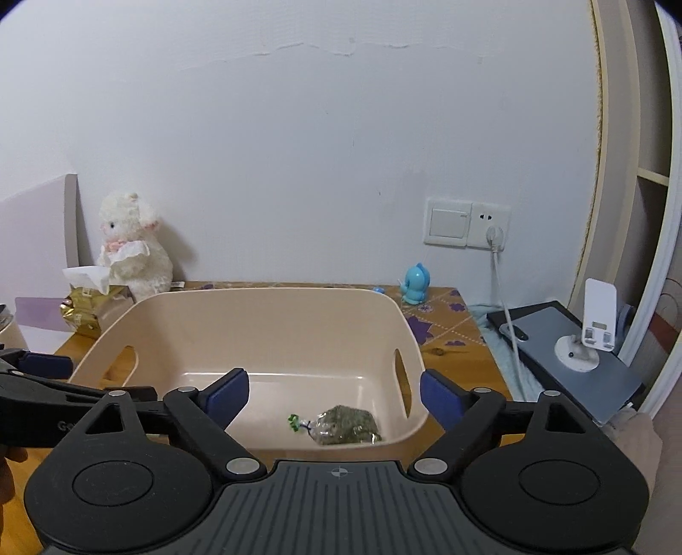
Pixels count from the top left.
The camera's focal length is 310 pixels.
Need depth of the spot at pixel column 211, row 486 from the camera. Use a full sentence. From the viewpoint of this photo, the spot at pixel column 211, row 486 is 4.9 cm away.
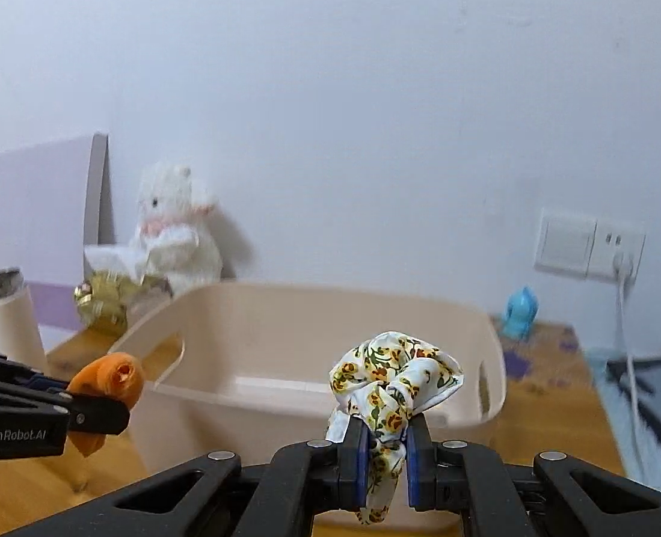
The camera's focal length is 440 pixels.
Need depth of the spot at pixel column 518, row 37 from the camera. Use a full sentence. From the viewpoint of this photo, the spot at pixel column 518, row 37 is 55.3 cm away.
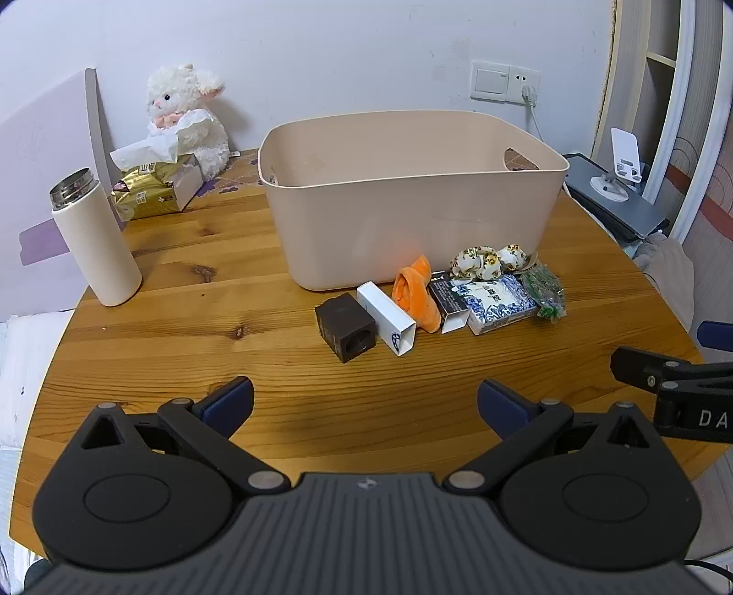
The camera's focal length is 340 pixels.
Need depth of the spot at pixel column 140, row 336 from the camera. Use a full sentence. From the viewpoint of this photo, the spot at pixel column 140, row 336 is 29.2 cm away.
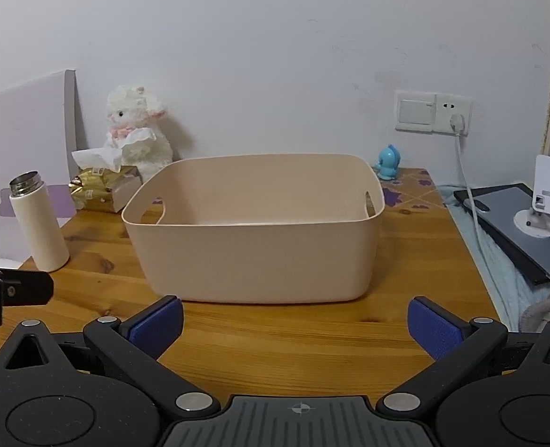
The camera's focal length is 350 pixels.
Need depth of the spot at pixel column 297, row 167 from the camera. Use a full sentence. From the viewpoint of this photo, the spot at pixel column 297, row 167 is 52.0 cm away.
